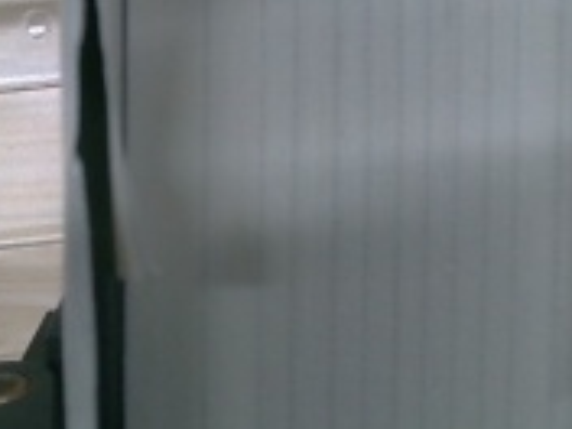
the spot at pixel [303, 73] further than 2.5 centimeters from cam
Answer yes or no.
Yes.
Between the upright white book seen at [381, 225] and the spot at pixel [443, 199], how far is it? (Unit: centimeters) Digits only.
0.6
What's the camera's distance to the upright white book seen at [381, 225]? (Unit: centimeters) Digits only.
6.3
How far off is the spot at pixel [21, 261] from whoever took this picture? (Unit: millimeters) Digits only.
242
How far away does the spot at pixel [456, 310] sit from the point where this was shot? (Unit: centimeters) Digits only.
6.5
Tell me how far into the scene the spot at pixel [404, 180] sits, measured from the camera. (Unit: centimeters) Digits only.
6.3
